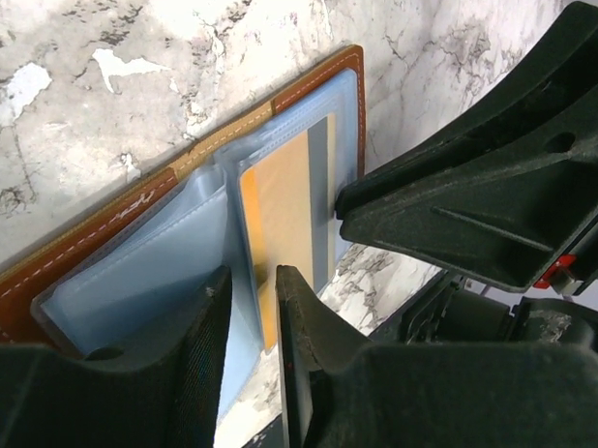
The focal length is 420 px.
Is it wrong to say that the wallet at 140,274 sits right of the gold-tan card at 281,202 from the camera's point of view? Yes.
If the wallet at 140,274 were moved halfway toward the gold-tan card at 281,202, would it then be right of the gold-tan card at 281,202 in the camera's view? No.
